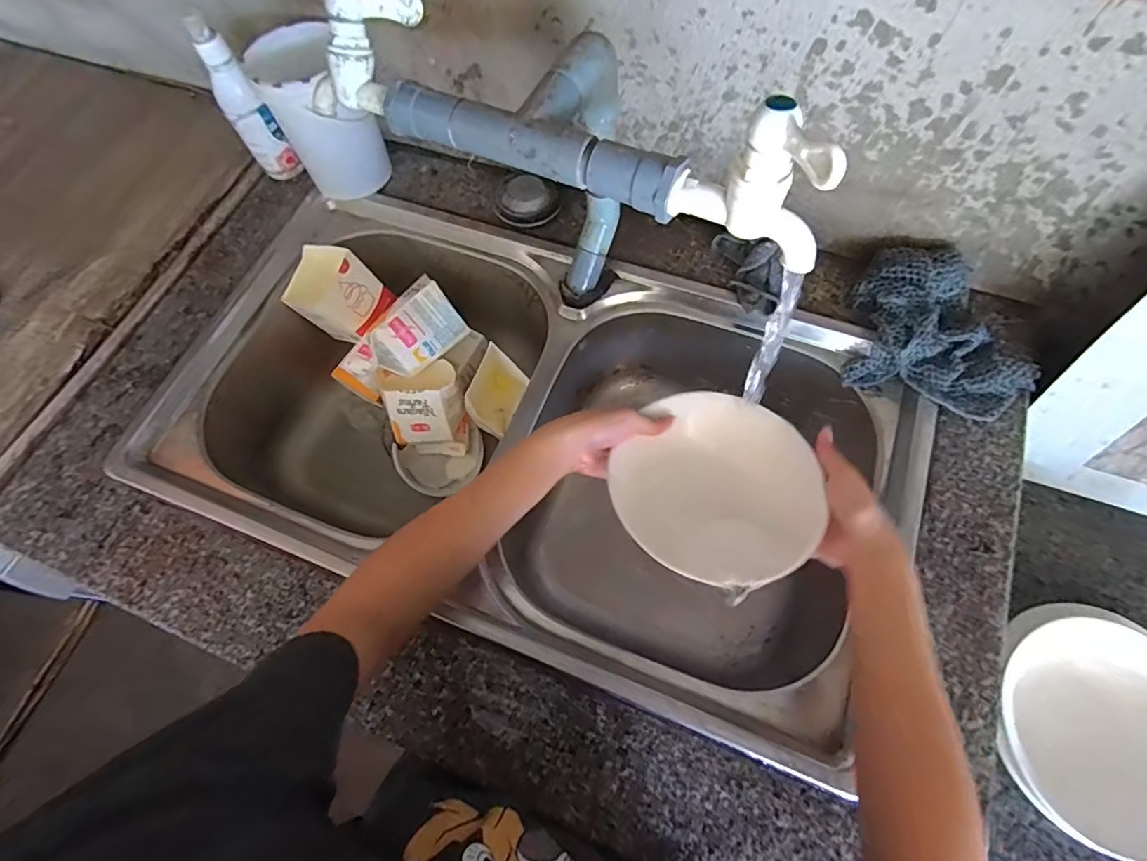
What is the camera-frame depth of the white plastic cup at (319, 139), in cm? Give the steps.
Opposite edges: (275, 28), (362, 199)
Real size across the line of sight ≈ 21.6 cm
Size in pixels = √((362 - 275)² + (199 - 28)²) = 192 px
Focal length ≈ 540 px
Distance = focal length · real size / size in pixels = 540 · 21.6 / 192 = 60.8 cm
